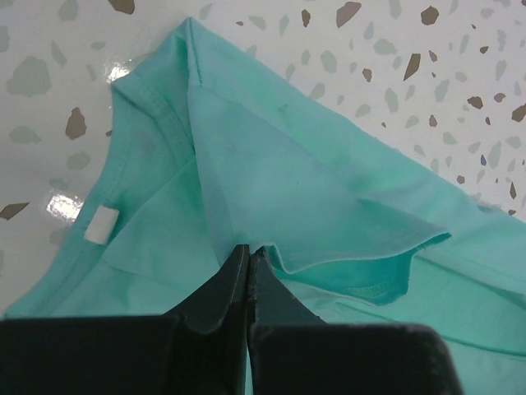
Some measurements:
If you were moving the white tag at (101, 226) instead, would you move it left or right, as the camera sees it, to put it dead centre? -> Right
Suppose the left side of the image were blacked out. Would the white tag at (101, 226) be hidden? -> Yes
